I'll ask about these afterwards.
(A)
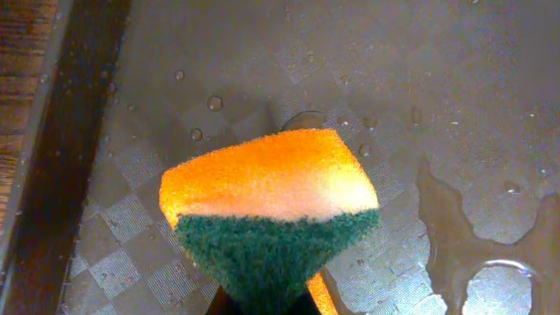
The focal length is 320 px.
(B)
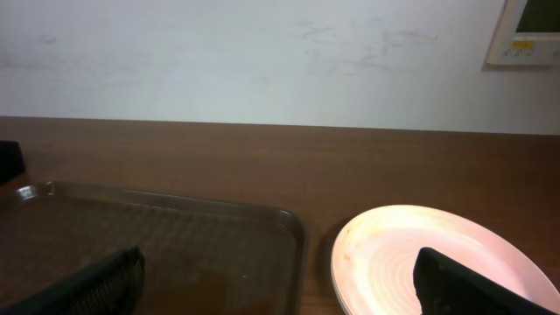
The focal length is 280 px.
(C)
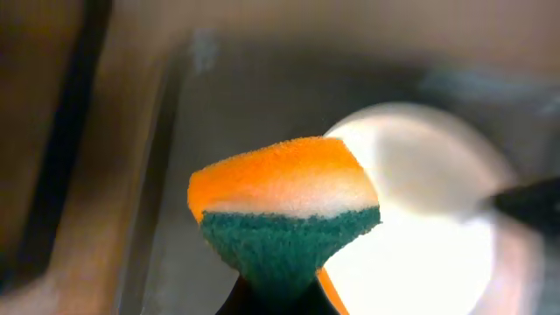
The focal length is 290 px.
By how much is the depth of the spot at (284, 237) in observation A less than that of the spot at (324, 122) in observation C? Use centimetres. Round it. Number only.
17
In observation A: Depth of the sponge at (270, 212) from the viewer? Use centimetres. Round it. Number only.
7
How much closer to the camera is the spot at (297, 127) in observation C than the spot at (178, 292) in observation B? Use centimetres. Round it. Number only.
4
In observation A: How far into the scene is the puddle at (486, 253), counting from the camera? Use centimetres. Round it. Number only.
11
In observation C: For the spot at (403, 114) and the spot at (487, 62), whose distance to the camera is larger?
spot at (487, 62)
